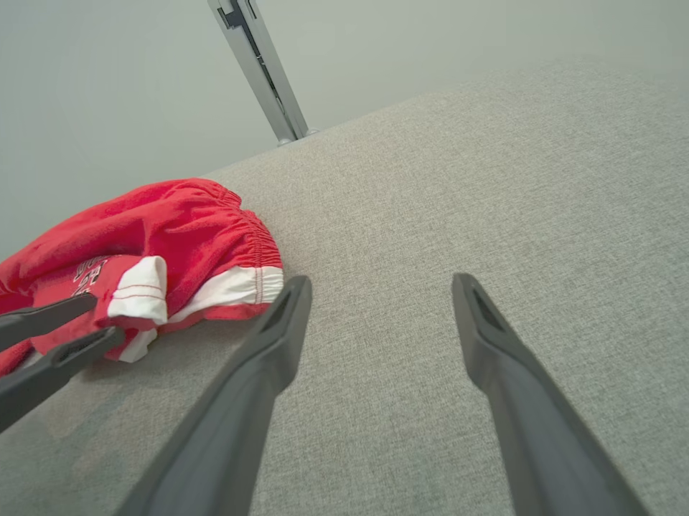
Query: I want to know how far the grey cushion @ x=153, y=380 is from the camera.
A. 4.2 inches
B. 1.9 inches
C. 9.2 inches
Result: C. 9.2 inches
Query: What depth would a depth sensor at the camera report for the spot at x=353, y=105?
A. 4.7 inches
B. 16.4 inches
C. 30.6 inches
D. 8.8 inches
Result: C. 30.6 inches
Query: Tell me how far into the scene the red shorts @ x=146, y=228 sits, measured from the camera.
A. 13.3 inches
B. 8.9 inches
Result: B. 8.9 inches
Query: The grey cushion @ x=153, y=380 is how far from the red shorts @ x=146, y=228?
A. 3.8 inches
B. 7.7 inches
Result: A. 3.8 inches
